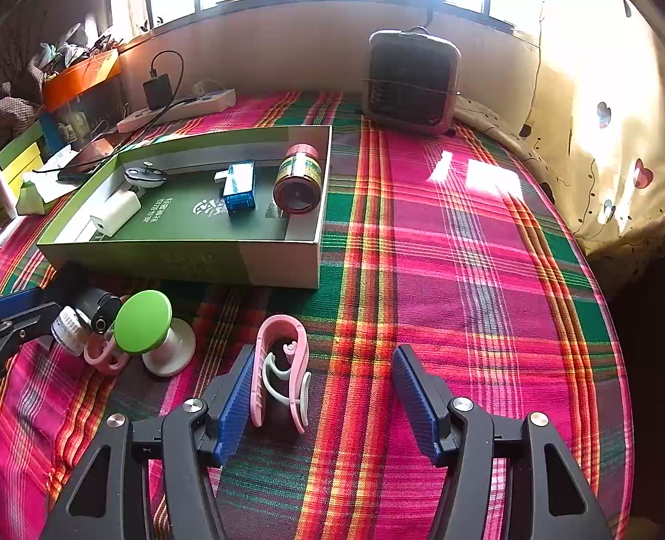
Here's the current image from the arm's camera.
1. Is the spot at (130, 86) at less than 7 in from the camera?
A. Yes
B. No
B. No
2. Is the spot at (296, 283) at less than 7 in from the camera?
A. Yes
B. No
A. Yes
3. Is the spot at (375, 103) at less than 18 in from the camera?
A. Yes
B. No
A. Yes
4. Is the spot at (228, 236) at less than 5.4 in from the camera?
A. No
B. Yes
A. No
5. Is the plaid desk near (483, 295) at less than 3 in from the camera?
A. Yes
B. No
B. No
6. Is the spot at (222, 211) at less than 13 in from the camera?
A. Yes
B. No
A. Yes
